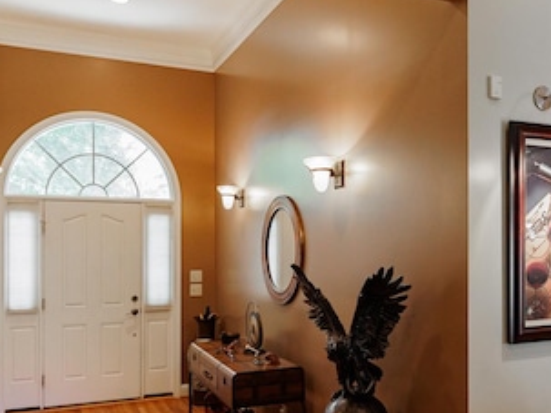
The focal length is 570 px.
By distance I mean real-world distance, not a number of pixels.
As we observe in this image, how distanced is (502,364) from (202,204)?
437 cm

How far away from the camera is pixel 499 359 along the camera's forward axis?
2429 millimetres

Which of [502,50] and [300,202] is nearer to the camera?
[502,50]

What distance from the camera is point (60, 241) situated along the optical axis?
232 inches

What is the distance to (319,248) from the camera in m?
3.84

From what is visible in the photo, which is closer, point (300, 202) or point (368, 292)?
point (368, 292)

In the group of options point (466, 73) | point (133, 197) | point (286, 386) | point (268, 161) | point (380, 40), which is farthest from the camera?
point (133, 197)

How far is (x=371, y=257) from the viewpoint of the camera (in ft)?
10.4

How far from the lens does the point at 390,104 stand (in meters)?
3.07

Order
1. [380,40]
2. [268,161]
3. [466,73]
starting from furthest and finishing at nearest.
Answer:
1. [268,161]
2. [380,40]
3. [466,73]

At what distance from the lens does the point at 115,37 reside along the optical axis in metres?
6.07

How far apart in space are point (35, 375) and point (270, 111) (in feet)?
11.4

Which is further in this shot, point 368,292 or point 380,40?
point 380,40

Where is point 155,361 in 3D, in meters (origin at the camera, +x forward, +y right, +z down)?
(6.12, -1.26, 1.66)

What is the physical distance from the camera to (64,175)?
236 inches

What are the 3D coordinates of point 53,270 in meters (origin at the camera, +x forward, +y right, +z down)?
(5.85, -2.18, 0.65)

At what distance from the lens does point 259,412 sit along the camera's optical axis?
4.75 metres

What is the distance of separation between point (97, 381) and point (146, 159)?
7.71ft

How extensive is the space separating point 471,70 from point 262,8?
2.81 m

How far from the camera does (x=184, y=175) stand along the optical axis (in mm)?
6320

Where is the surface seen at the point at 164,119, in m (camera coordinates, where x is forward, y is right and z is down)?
(6.27, -1.15, -0.91)

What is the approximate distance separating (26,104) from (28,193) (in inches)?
33.5

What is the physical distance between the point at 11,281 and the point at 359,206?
390 cm
